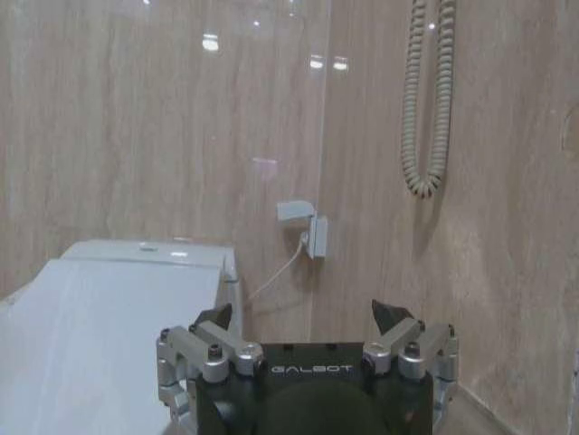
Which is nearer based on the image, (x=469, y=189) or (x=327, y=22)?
(x=469, y=189)

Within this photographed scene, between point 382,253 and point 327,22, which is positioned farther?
point 327,22

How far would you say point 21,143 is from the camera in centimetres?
92.0

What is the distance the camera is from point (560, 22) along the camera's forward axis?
9.24 inches

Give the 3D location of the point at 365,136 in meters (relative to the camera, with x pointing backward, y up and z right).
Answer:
(-0.653, 0.144, 0.167)

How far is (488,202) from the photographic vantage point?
300 millimetres

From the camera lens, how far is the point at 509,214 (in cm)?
27.4

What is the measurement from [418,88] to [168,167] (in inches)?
32.19

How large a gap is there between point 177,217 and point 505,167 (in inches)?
35.71

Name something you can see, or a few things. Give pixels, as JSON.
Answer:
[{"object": "toilet lid", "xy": [99, 326]}]

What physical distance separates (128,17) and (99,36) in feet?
0.341

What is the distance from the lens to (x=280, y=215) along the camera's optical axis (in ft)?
2.733

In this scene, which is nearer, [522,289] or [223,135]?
[522,289]

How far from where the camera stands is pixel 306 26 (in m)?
1.044

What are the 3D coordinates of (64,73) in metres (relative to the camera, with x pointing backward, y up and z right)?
(-0.937, 0.359, -0.732)

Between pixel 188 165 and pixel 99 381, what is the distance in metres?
0.593

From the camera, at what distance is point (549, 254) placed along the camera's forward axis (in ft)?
0.773

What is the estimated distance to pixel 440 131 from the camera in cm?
37.0
